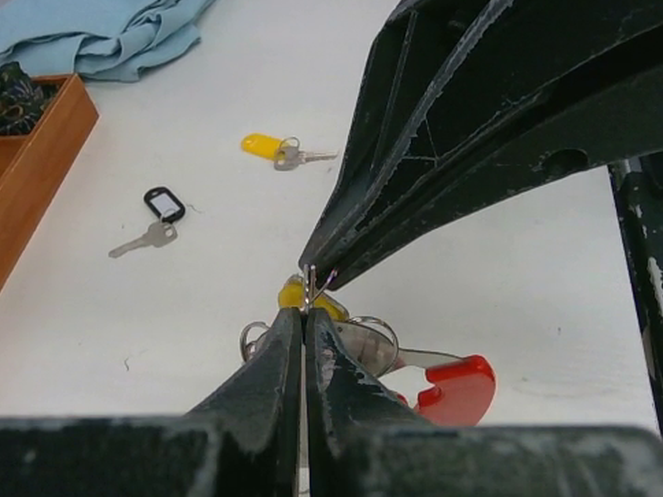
Is the distance from the camera to the spot at pixel 580,63 greater than the distance to the spot at pixel 55,337?
=> no
If I'm looking through this camera, how far away is the spot at pixel 211,371, in cm?
=> approx. 32.6 cm
Compared with the spot at pixel 476,315, is the spot at pixel 377,367 closer to the camera?
=> yes
Estimate the distance from the camera to the spot at pixel 134,277. (in cm)
=> approx. 38.0 cm
Calculate the distance from the spot at pixel 55,337 to the spot at pixel 211,371. (in cm)
=> approx. 11.9 cm
